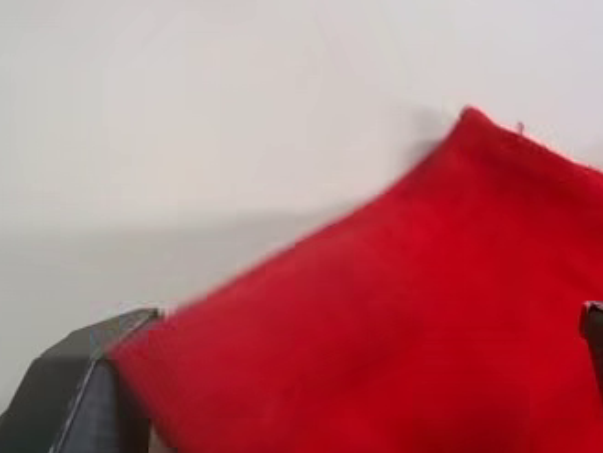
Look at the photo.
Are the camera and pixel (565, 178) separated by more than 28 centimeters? No.
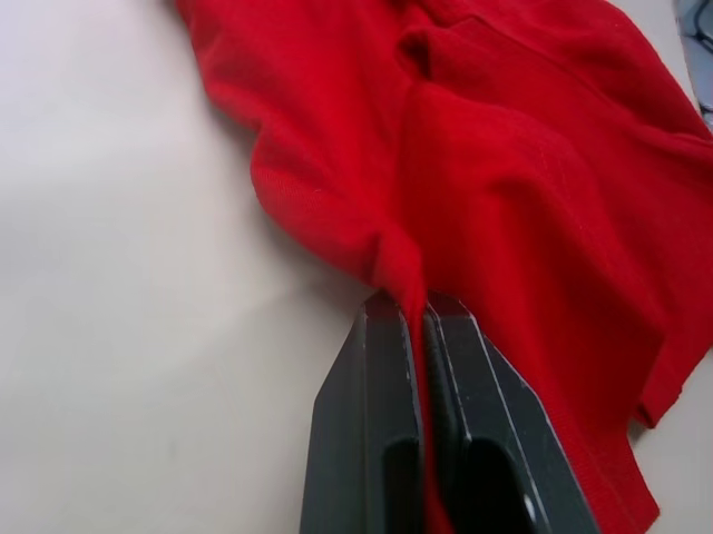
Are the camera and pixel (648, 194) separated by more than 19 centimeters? No.
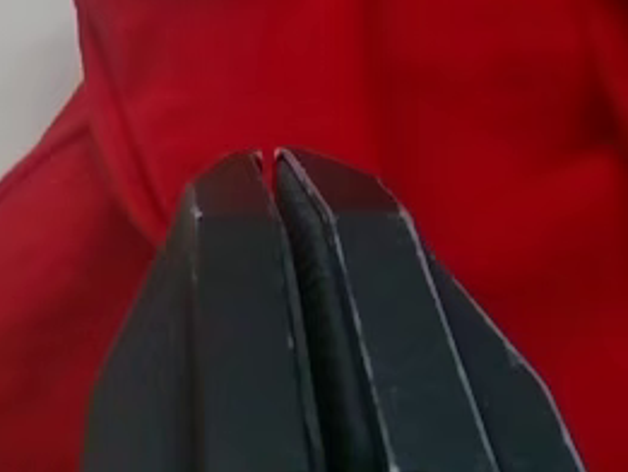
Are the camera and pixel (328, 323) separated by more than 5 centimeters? Yes.
